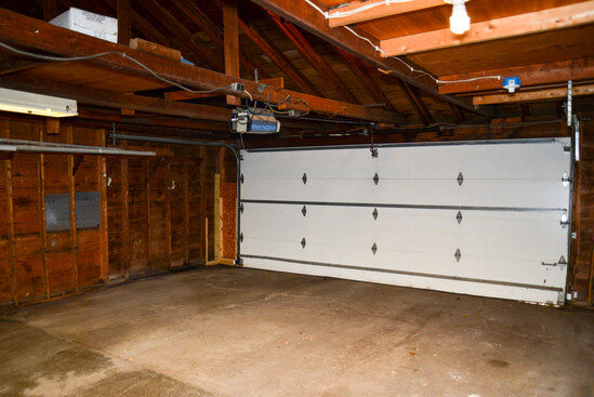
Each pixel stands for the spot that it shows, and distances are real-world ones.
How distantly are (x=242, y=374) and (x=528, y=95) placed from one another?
11.9ft

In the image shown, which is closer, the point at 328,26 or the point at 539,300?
the point at 328,26

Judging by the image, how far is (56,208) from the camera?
18.3 feet

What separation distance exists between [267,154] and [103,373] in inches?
192

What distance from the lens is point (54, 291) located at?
556cm

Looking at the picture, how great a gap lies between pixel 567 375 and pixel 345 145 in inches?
170

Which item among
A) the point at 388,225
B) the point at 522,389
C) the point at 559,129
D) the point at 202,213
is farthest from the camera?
the point at 202,213

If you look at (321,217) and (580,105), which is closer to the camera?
(580,105)

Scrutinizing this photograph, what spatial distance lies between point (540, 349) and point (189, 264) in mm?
5481

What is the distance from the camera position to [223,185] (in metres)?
7.99

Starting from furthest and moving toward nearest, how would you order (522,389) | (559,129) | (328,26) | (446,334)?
1. (559,129)
2. (446,334)
3. (522,389)
4. (328,26)

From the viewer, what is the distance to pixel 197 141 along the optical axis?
23.9ft

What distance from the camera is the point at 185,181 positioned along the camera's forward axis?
732 cm

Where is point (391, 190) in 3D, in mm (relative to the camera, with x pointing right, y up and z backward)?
(1401, 110, -6472)

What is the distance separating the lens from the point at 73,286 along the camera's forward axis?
18.9ft

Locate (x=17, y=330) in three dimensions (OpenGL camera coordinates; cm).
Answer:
(-291, -137, -434)

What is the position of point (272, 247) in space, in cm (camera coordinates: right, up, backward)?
(-44, -86, -753)

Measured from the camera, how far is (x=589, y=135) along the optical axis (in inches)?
212

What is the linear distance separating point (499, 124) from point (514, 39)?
3131mm

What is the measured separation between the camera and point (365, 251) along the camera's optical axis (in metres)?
6.65

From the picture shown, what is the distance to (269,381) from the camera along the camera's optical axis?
331 cm

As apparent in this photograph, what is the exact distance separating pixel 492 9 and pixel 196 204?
600 centimetres

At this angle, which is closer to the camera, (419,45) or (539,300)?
(419,45)
